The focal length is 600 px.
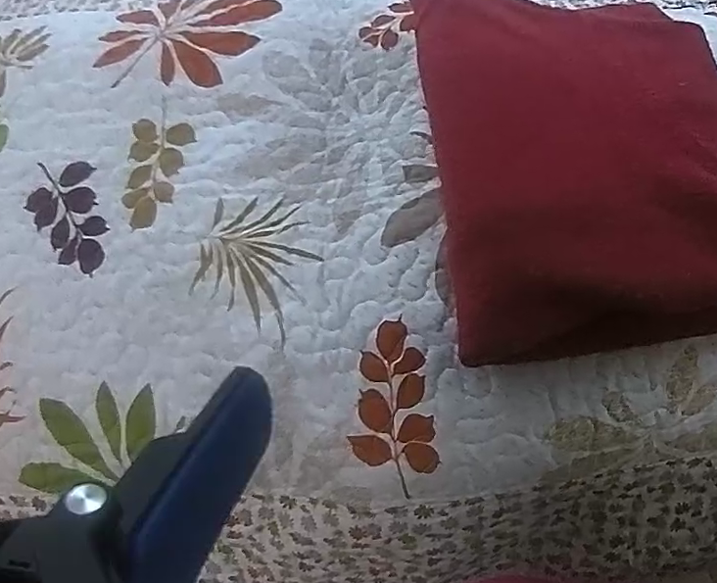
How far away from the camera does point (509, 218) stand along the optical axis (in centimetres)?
37.9

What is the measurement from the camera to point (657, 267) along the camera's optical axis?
36.0 centimetres

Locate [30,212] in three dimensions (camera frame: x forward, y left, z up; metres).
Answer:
(0.414, 0.257, 0.049)

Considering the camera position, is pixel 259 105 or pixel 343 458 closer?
pixel 343 458

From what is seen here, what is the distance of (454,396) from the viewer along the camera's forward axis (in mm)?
377

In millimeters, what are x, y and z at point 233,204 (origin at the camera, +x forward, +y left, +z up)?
(436, 93, 61)

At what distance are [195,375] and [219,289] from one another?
62 mm

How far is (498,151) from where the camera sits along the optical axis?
0.395 meters

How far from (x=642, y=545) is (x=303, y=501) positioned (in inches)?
10.13

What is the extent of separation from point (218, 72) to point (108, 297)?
20.0cm

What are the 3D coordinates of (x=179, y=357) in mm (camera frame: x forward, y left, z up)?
(408, 126, -48)

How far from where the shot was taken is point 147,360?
0.405 m

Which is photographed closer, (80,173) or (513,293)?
(513,293)

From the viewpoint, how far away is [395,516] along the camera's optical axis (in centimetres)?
39.6

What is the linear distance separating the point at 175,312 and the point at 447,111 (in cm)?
24.0

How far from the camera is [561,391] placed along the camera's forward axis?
1.213 ft

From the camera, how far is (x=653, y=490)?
0.384m

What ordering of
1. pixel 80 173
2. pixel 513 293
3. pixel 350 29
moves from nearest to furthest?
1. pixel 513 293
2. pixel 80 173
3. pixel 350 29

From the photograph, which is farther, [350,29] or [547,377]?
[350,29]

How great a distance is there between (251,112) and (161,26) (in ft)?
0.425

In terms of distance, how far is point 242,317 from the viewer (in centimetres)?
40.9

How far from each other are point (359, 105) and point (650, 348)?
287 mm

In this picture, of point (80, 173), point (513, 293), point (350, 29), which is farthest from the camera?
point (350, 29)
